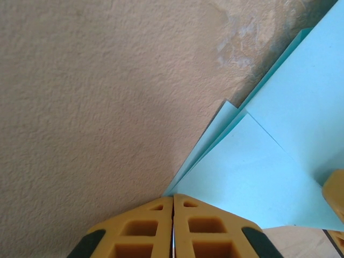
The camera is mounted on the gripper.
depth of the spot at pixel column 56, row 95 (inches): 2.1
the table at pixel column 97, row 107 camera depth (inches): 2.4
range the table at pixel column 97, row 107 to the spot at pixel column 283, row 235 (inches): 8.3
